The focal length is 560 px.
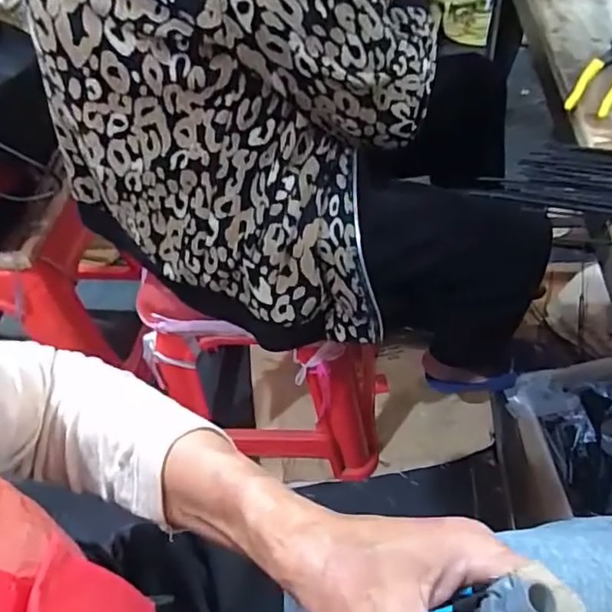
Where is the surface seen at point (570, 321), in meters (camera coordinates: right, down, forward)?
(0.624, 0.037, 1.250)

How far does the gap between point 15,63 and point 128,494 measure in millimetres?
709

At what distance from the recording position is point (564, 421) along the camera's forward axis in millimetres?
902

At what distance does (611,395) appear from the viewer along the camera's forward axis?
3.043 ft

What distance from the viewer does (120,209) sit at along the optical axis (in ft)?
2.411

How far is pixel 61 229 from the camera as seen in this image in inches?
39.23

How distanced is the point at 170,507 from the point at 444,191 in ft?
1.658

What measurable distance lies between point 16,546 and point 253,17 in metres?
0.479

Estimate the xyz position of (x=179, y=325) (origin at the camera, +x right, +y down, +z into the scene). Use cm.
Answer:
(-18.2, 3.4, 85.3)

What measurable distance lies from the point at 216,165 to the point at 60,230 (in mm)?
455

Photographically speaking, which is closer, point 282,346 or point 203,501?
point 203,501

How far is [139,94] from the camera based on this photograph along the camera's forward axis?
0.614 m

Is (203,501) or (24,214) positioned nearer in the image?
(203,501)

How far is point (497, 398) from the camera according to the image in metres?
1.019

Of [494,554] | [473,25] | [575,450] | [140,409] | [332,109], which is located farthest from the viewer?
[473,25]

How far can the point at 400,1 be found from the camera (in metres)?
0.694

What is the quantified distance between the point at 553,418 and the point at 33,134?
89.6 centimetres

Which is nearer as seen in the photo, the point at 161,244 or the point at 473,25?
the point at 161,244

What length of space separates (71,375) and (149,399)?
6.0 cm

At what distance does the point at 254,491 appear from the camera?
0.857 ft

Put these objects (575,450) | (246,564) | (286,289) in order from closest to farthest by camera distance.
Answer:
(246,564) → (286,289) → (575,450)

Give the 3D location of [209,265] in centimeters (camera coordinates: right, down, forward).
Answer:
(-11.5, -4.7, 71.8)

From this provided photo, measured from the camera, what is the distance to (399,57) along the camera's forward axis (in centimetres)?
60.3
